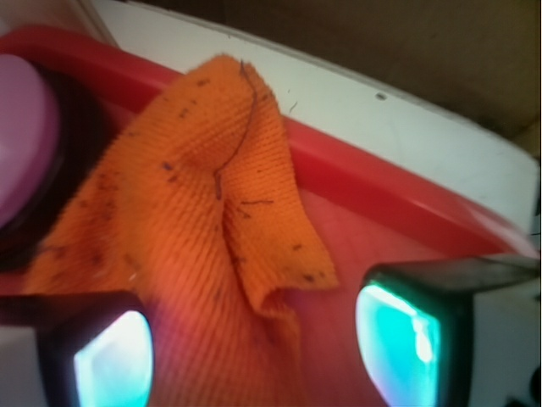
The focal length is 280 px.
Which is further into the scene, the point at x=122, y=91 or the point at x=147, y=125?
The point at x=122, y=91.

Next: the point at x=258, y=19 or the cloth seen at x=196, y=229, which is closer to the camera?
The cloth seen at x=196, y=229.

